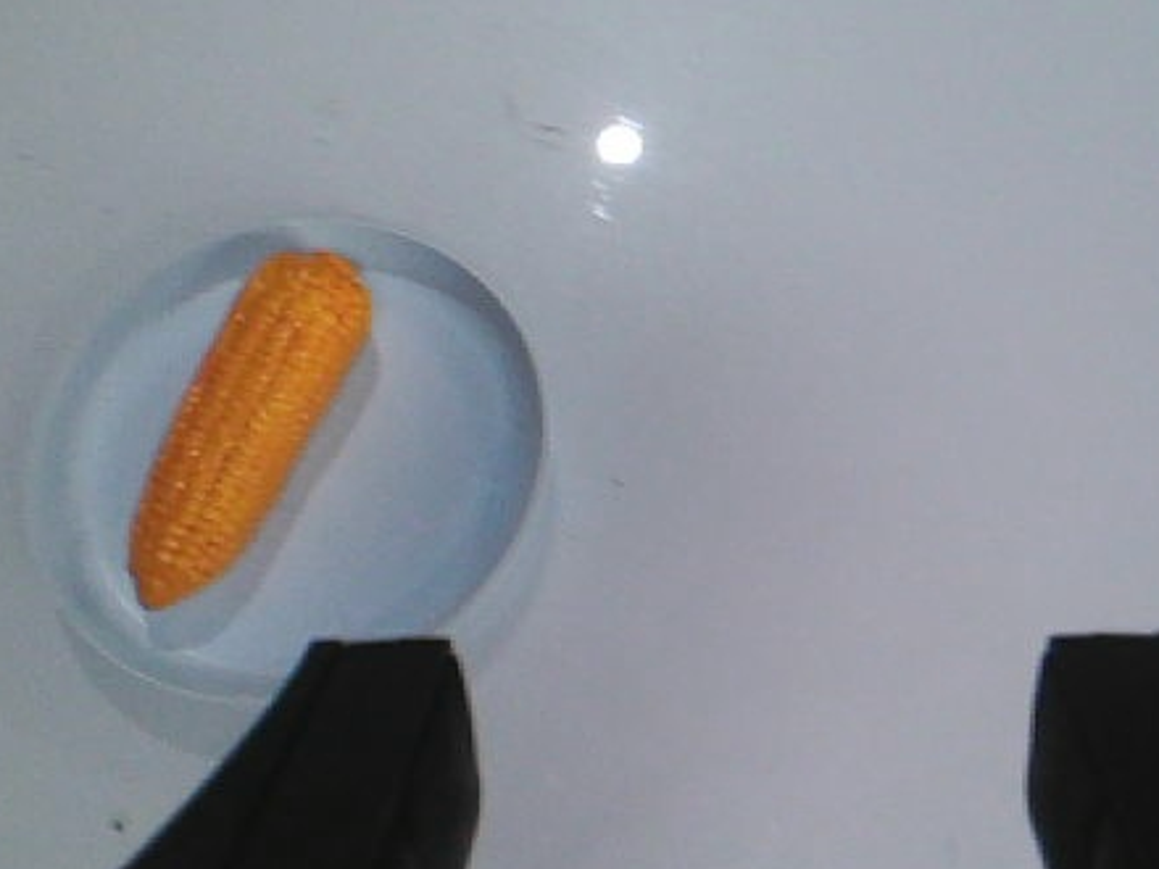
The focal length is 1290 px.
- Assess: is the corn narrow enough for a finger spread of 6.4 centimetres?
a: No
b: Yes
- b
- Work out the camera-relative left/right, up/down and forward/back move that takes the corn @ (288, 343) to the spot where the plate @ (393, 533) is.
a: right: 3 centimetres, up: 7 centimetres and forward: 2 centimetres
b: left: 3 centimetres, down: 7 centimetres and forward: 2 centimetres
c: right: 3 centimetres, down: 7 centimetres and forward: 2 centimetres
d: left: 3 centimetres, up: 7 centimetres and forward: 2 centimetres
- c
